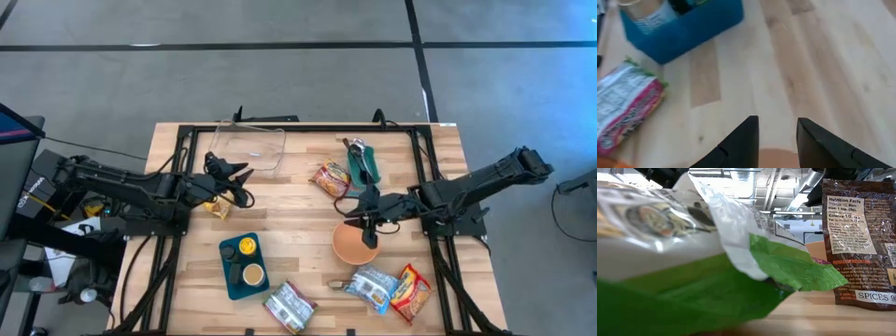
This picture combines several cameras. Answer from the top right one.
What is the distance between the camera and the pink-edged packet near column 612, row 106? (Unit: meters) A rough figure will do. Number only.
0.32
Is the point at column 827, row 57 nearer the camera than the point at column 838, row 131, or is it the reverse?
point at column 838, row 131
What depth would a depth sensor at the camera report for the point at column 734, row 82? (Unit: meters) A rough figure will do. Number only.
0.34
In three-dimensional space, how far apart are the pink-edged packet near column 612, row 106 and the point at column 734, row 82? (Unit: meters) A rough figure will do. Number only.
0.16
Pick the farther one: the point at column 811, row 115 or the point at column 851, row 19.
point at column 851, row 19
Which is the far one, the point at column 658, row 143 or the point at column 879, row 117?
point at column 658, row 143
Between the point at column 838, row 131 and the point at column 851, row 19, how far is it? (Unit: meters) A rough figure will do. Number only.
0.18
